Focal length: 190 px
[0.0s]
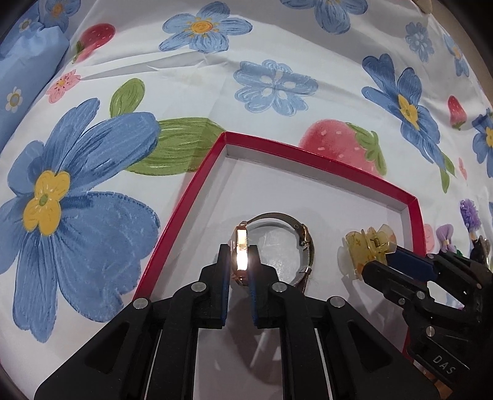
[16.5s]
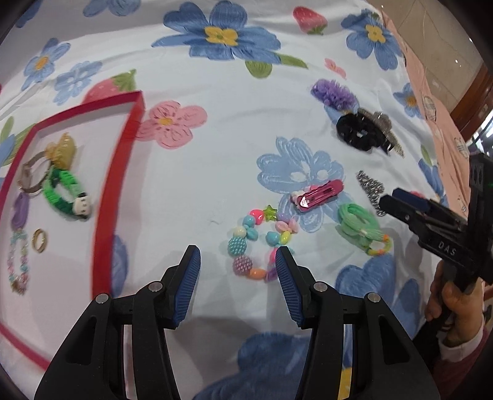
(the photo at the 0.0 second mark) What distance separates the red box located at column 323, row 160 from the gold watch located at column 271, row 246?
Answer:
Approx. 0.085m
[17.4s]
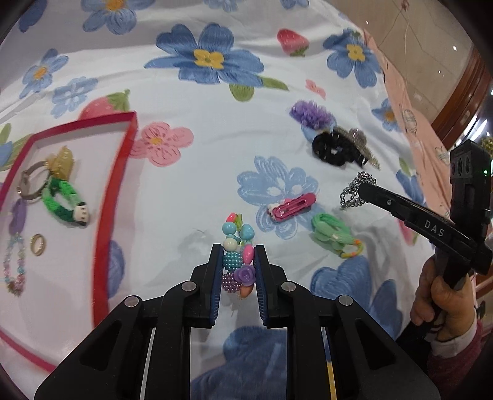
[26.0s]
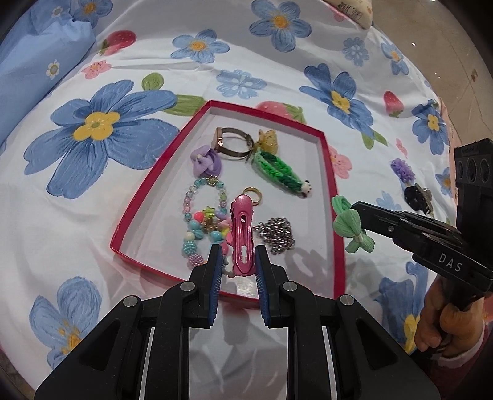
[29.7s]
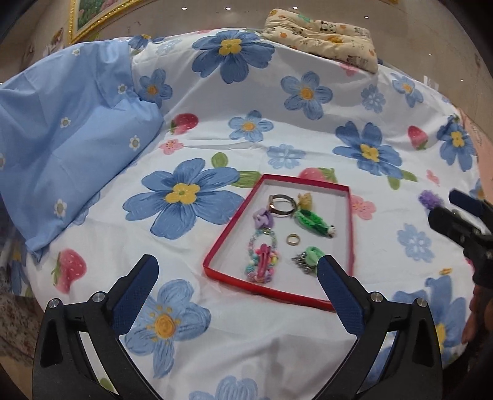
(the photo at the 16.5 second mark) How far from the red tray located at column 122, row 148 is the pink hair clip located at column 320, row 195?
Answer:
Approx. 0.185m
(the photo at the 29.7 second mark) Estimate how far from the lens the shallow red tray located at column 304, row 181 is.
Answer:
Approx. 0.423m
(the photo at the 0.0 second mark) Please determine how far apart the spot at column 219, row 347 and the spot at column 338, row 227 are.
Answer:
Approx. 0.128m
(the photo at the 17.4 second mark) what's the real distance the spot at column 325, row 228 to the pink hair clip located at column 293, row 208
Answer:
Approx. 0.041m
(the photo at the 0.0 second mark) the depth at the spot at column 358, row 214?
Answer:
Approx. 0.148m
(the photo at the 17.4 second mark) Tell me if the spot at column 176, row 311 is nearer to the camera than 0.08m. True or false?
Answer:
True
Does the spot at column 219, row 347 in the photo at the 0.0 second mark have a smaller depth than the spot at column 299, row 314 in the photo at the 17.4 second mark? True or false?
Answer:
False
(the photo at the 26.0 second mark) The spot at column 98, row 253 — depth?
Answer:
Approx. 0.135m
